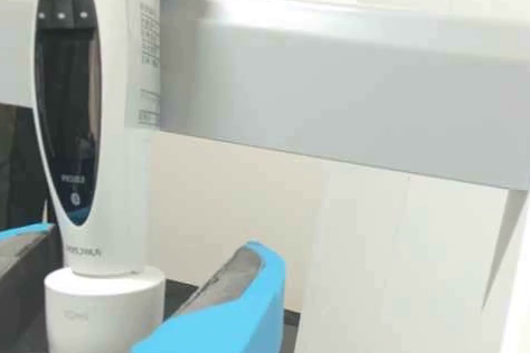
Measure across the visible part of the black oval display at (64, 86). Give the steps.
Actual size: about 1.8 cm
Edges: (36, 87), (100, 85)
Apparent size = sqrt((100 - 36)^2 + (87 - 85)^2) = 64 px
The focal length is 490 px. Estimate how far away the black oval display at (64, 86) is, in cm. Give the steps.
Depth = focal length * actual size / apparent size = 490 * 1.8 / 64 = 13.8 cm
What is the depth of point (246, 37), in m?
0.159
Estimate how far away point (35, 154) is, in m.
1.080
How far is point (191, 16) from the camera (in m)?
0.161
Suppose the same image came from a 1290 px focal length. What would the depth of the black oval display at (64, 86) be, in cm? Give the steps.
Depth = focal length * actual size / apparent size = 1290 * 1.8 / 64 = 36.3 cm
